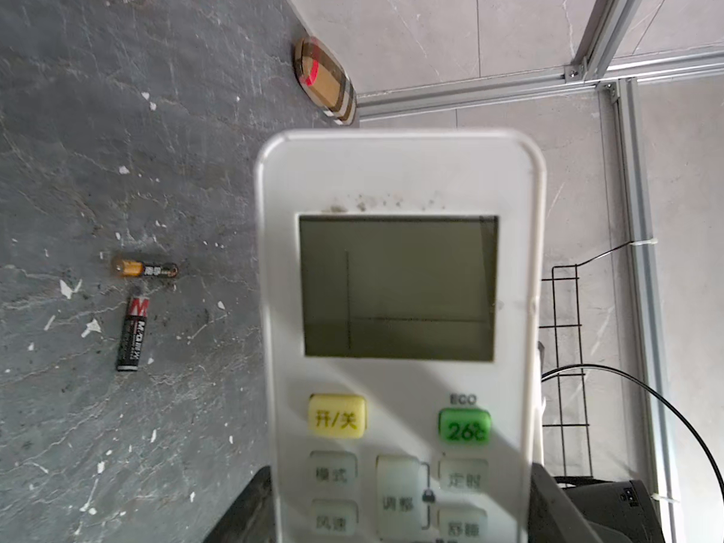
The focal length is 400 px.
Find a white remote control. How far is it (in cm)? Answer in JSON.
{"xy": [400, 219], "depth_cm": 7.4}
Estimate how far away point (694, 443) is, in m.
0.640
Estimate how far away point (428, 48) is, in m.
0.648
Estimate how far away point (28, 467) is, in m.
0.189
